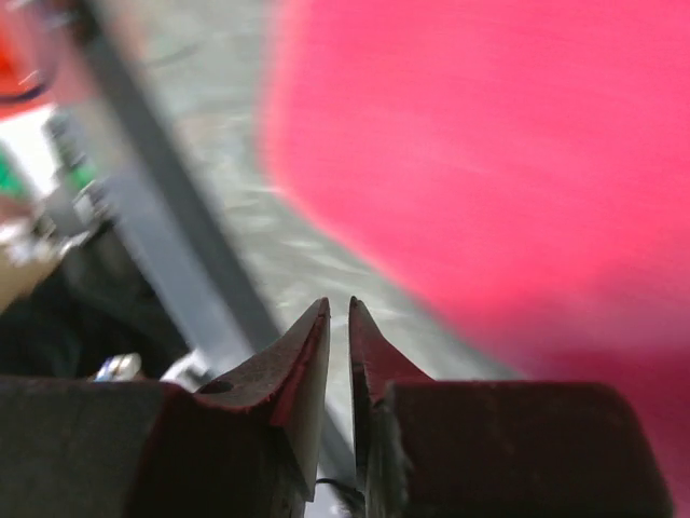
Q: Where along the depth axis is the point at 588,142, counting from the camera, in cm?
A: It's about 8.3 cm away.
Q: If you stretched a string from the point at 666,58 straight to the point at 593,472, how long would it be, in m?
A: That's roughly 0.069 m.
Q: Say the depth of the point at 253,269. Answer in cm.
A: Roughly 28.0 cm from the viewpoint.
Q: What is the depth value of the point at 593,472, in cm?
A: That's 2.9 cm.
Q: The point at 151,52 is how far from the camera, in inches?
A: I'd estimate 9.1 in.
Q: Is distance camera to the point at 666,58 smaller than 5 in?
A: Yes
